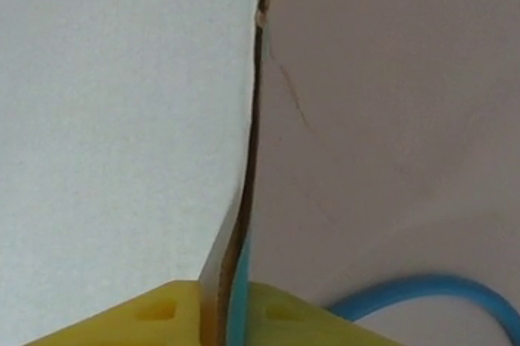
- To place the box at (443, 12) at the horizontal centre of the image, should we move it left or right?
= left
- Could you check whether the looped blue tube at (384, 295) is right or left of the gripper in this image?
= right
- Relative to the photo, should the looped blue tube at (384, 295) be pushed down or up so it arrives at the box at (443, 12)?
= up
